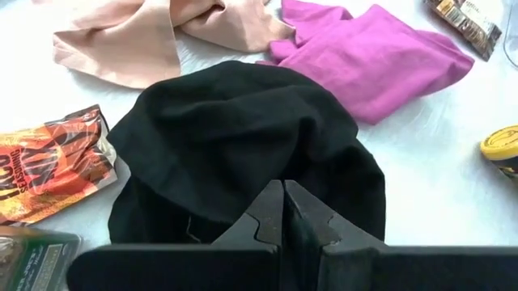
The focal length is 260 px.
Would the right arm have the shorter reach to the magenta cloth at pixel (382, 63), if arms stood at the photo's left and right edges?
yes
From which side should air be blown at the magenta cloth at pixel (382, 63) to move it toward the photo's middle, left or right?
right
